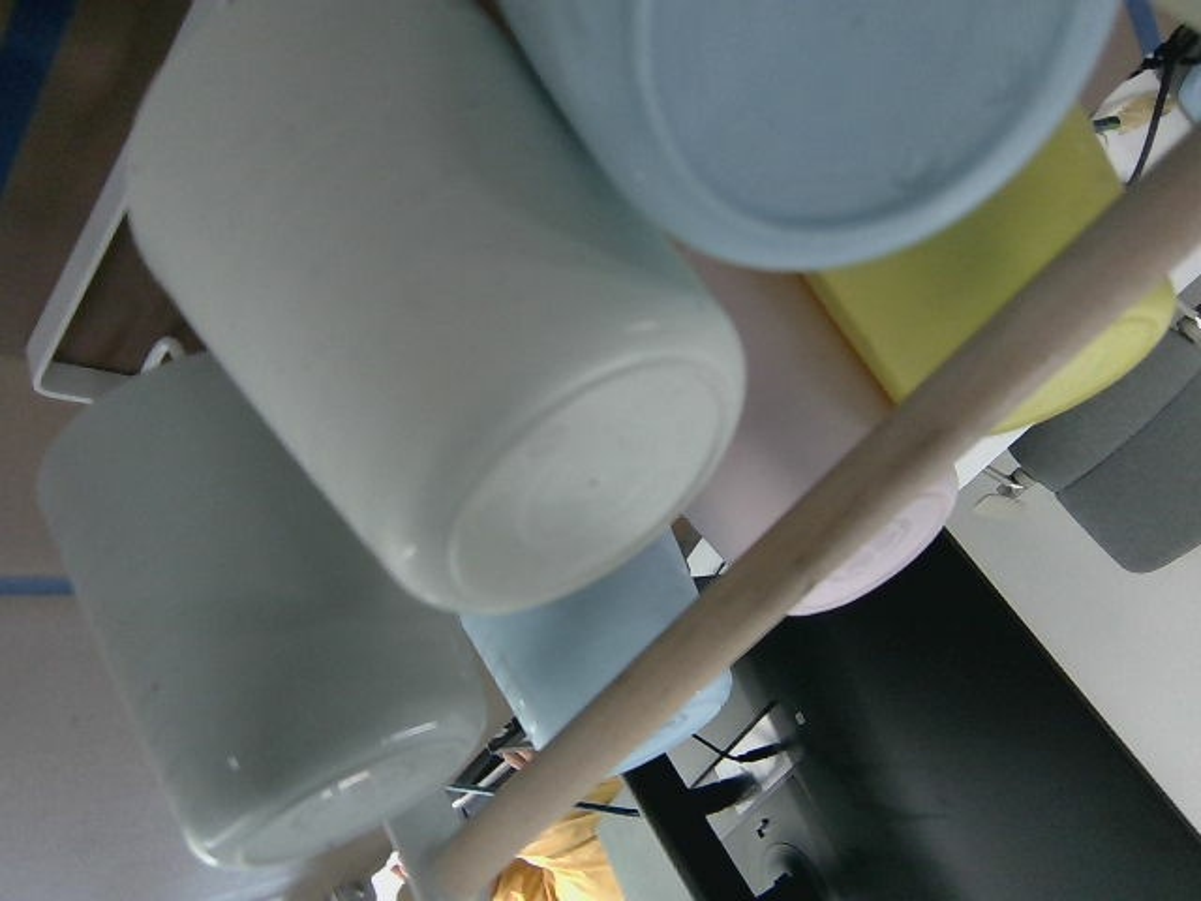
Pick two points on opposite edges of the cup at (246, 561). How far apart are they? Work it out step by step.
Actual span ~ 9.9 cm
Edges: (160, 370), (367, 828)
Span in the image = sqrt((367 - 160)**2 + (828 - 370)**2) = 503 px
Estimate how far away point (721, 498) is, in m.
0.206
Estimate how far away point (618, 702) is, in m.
0.171
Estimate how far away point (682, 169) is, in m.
0.093
